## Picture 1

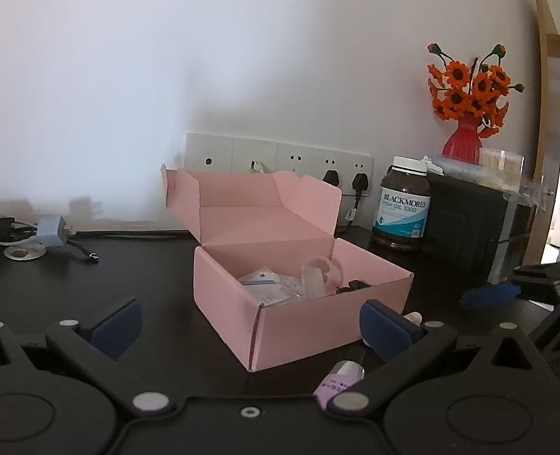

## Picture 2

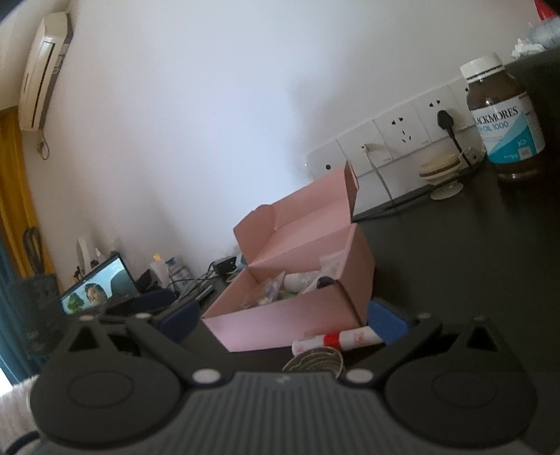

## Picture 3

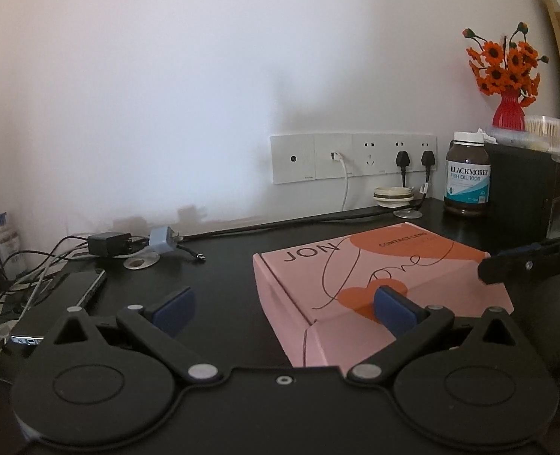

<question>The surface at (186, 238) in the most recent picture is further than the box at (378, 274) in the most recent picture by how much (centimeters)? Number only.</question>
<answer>28.3</answer>
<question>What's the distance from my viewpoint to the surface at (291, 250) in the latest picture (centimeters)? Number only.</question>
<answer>23.1</answer>
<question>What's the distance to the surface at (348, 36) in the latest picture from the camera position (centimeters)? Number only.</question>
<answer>47.9</answer>
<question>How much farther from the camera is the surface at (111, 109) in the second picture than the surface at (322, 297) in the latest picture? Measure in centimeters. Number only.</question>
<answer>55.6</answer>
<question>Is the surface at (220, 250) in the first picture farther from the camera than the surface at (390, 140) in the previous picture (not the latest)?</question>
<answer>No.</answer>
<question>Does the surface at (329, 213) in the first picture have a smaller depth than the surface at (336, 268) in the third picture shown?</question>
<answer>No.</answer>
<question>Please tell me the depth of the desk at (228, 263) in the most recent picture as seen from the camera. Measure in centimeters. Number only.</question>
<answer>36.8</answer>
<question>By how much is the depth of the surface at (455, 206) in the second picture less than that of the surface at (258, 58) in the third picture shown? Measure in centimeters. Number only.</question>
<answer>15.7</answer>
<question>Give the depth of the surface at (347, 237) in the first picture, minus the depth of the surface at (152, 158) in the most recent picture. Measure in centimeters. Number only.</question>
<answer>18.5</answer>
